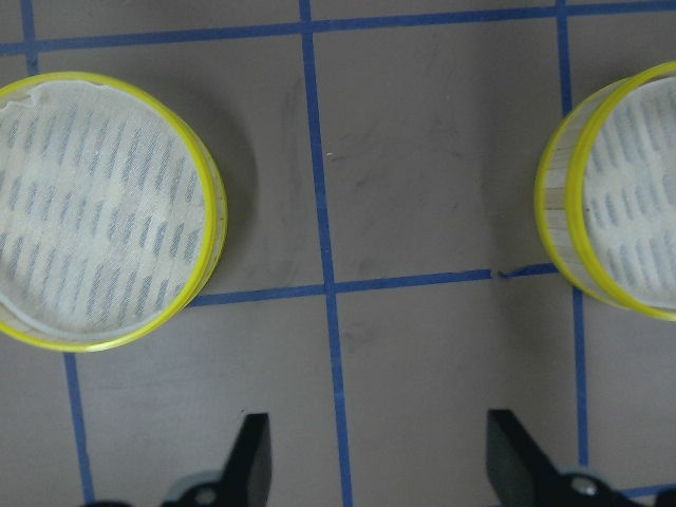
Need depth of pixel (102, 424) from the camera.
45.4 centimeters

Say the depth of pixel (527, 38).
44.7 centimeters

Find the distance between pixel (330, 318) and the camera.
45.9 centimeters

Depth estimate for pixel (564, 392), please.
47.8 centimeters

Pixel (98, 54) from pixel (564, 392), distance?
53.4 centimeters

